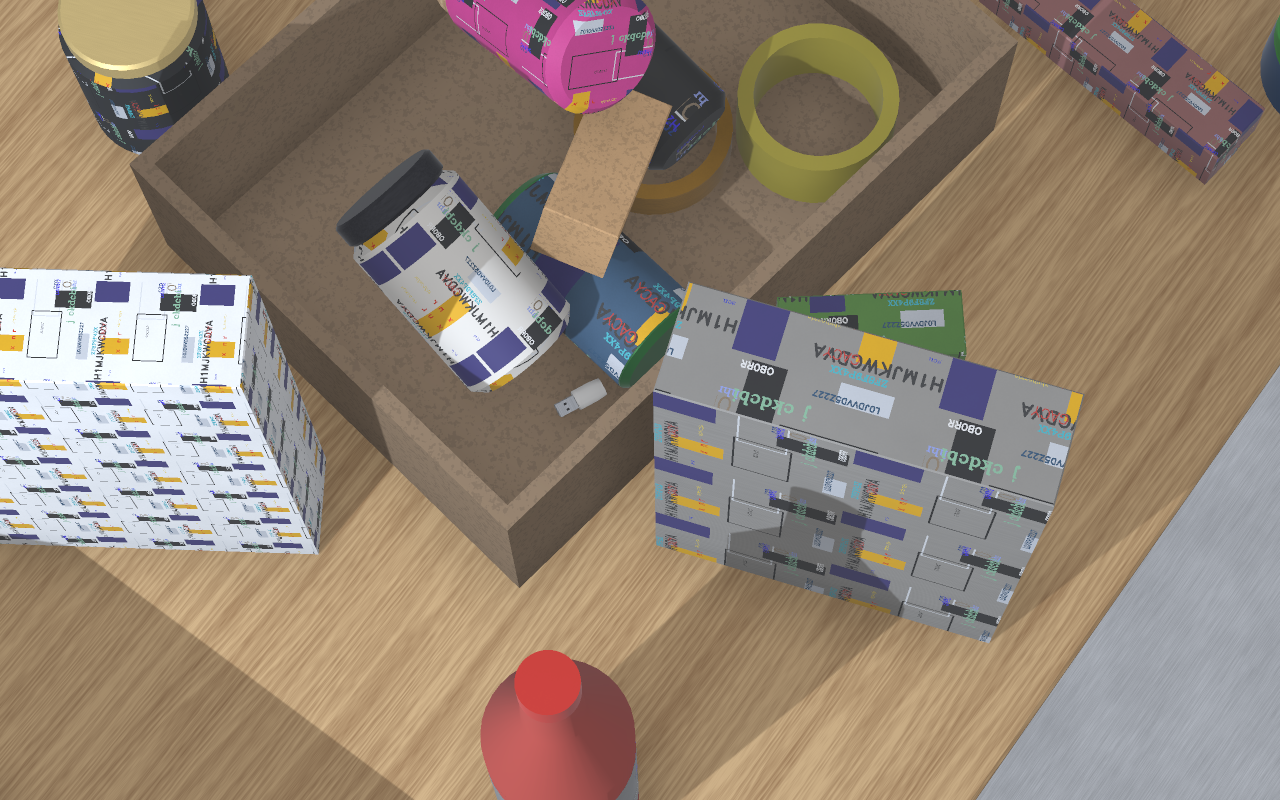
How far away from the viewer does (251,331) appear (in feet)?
4.231

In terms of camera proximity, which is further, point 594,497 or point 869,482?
point 594,497

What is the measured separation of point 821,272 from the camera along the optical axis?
1.549 m

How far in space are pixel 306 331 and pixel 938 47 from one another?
40.8 cm

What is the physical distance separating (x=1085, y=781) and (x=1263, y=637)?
19.1 cm

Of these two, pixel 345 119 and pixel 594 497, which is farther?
pixel 345 119

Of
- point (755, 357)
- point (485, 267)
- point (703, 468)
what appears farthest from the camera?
point (485, 267)

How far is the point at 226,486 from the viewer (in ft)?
4.664

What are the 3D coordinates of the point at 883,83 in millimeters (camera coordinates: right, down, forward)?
(143, -185, 1580)

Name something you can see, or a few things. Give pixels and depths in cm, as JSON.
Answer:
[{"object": "plug", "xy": [581, 397], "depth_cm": 155.9}, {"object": "box", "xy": [600, 182], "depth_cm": 147.8}]

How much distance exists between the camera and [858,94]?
1631 mm

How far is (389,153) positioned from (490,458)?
0.665ft

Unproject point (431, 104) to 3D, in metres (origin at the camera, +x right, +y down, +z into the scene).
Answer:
(-0.126, -0.179, 1.632)

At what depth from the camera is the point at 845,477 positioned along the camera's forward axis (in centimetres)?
132.0

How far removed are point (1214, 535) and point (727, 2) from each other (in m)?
0.793

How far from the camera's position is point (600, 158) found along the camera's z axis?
148.4 centimetres

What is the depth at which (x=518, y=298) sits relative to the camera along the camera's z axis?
4.852ft

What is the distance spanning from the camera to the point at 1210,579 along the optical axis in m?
2.212
